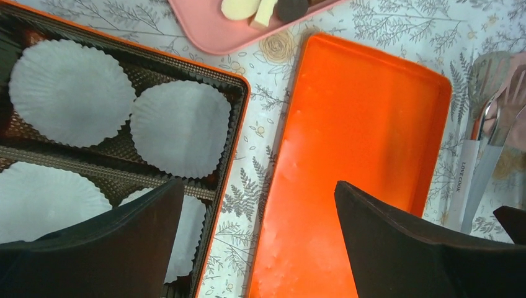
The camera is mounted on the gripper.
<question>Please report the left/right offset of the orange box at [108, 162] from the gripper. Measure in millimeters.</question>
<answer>Best guess: 139 millimeters to the left.</answer>
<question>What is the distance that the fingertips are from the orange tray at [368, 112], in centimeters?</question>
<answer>22.4 centimeters away.</answer>
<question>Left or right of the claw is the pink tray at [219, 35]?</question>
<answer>The answer is left.</answer>
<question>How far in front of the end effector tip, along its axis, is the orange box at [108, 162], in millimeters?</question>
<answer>65 millimeters from the fingertips.</answer>
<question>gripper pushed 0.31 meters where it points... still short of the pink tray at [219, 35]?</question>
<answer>no</answer>
